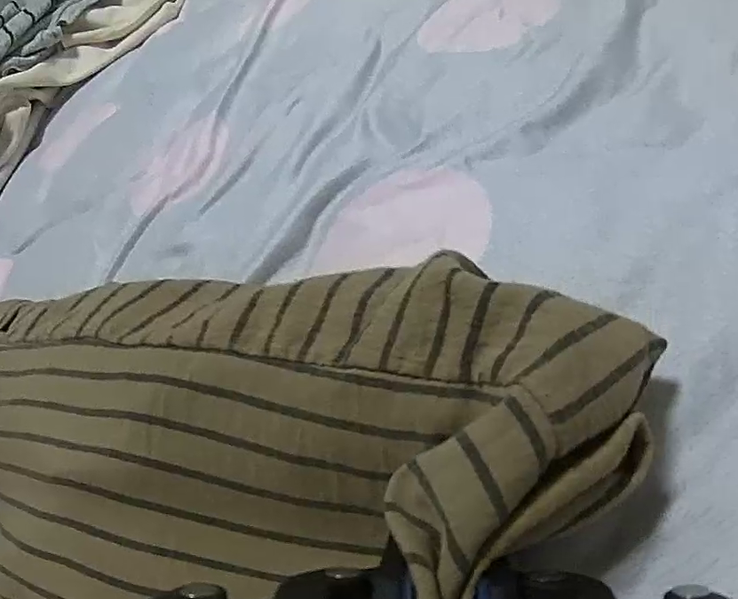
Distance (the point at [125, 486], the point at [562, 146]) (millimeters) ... 183
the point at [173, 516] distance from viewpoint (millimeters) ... 148
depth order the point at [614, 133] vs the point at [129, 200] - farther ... point at [129, 200]
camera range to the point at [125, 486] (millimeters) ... 154
